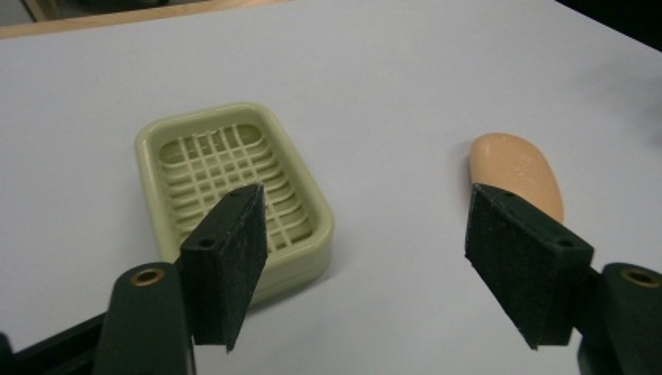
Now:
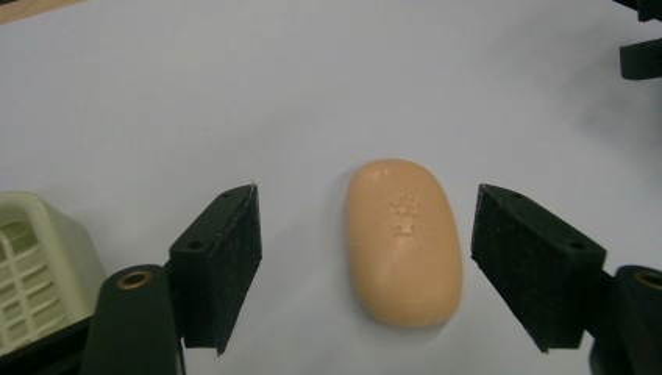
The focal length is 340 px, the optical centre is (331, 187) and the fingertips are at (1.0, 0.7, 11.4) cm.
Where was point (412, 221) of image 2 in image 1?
[524, 183]
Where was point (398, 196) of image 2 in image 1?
[511, 162]
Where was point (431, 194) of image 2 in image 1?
[538, 163]
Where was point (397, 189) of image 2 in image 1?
[510, 157]
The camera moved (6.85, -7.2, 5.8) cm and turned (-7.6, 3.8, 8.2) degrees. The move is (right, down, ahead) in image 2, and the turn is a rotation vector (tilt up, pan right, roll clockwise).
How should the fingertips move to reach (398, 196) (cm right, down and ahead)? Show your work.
Same point in image 1: (511, 162)
Lens distortion: small
Corrected for the turn = (511, 162) rotated by (7.6, -3.8, -8.2) degrees = (478, 94)
Parallax in y = 94 - 196 = -102 px
Pixels from centre = 94 - 187 = -93 px
Depth = (focal length × move down - pixels from centre × move ahead) / parallax = (340 × (-7.2) - (-93) × 5.8) / (-102) = (-2448 - (-539.4)) / (-102) = -1908.6 / (-102) = 18.7 cm
Right of the camera = (x - centre x) × depth / focal length = (398 - 331) × 18.7 / 340 = 3.7 cm
Down from the camera = (y - centre y) × depth / focal length = (196 - 187) × 18.7 / 340 = 0.5 cm
From the fingertips = (right, down, depth) - fingertips = (3.7, 0.5, 18.7) - (1.0, 0.7, 11.4) = (2.7, -0.2, 7.3) cm
If I closed now, would that point be between the fingertips? no
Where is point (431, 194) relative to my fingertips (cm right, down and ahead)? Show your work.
Same point in image 1: (538, 163)
Lens distortion: small
Corrected for the turn = (538, 163) rotated by (7.6, -3.8, -8.2) degrees = (504, 91)
Parallax in y = 91 - 194 = -103 px
Pixels from centre = 91 - 187 = -96 px
Depth = (focal length × move down - pixels from centre × move ahead) / parallax = (340 × (-7.2) - (-96) × 5.8) / (-103) = (-2448 - (-556.8)) / (-103) = -1891.2 / (-103) = 18.4 cm
Right of the camera = (x - centre x) × depth / focal length = (431 - 331) × 18.4 / 340 = 5.4 cm
Down from the camera = (y - centre y) × depth / focal length = (194 - 187) × 18.4 / 340 = 0.4 cm
From the fingertips = (right, down, depth) - fingertips = (5.4, 0.4, 18.4) - (1.0, 0.7, 11.4) = (4.4, -0.3, 7.0) cm
If I closed now, would that point be between the fingertips? no
